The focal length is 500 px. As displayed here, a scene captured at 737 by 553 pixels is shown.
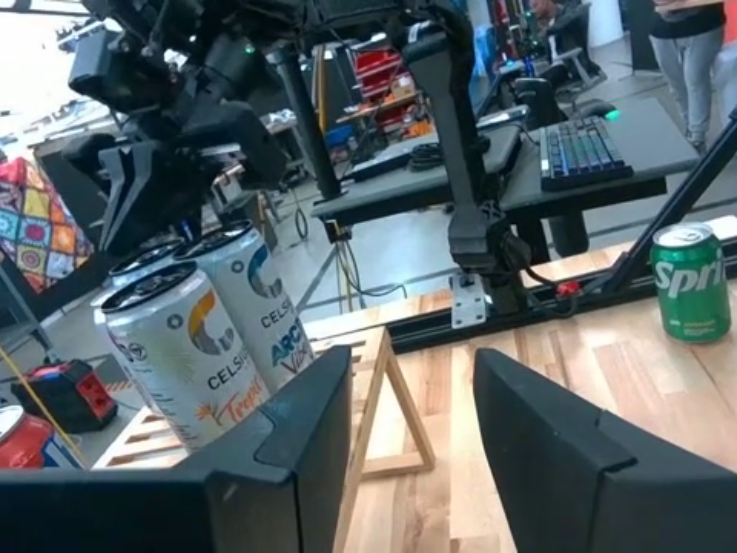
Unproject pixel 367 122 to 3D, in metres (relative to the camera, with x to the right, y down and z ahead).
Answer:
(-0.009, -1.463, 4.734)

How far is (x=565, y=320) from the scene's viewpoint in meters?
0.679

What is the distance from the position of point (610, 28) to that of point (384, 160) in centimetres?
399.7

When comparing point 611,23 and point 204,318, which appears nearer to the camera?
point 204,318

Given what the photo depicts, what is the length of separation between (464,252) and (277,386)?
41.1cm

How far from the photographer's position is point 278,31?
0.414m

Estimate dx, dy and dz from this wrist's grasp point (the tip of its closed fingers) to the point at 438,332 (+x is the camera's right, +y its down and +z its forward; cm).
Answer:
(9.3, 6.3, 62.7)

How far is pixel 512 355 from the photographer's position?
65.1 cm

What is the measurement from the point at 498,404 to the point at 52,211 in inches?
219.73

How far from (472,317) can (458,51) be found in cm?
35.7

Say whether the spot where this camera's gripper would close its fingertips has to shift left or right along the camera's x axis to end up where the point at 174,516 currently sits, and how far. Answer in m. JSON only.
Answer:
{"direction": "left", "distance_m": 0.024}

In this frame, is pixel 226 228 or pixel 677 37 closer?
pixel 226 228

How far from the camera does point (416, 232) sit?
3603mm

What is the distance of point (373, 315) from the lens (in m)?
0.872

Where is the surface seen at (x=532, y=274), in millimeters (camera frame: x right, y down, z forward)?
(232, -3, 706)

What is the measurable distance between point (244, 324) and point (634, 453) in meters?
0.263

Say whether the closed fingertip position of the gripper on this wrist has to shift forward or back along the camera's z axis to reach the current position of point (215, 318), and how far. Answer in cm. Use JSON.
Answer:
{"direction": "forward", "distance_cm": 15.5}

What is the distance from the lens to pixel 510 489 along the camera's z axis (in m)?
0.085

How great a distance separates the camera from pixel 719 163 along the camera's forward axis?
1.904 feet

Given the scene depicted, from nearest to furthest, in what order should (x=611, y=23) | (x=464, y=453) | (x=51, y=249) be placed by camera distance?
(x=464, y=453) < (x=611, y=23) < (x=51, y=249)

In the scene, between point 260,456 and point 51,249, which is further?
point 51,249

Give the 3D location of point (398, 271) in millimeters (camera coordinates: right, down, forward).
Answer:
(182, -32, 3064)

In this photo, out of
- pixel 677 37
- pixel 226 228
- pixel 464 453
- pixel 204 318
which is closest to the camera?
pixel 204 318

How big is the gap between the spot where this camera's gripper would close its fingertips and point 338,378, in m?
0.027

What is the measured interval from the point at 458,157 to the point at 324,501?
58.8 centimetres

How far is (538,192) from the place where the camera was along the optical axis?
0.965m

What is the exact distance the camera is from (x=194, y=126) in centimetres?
31.0
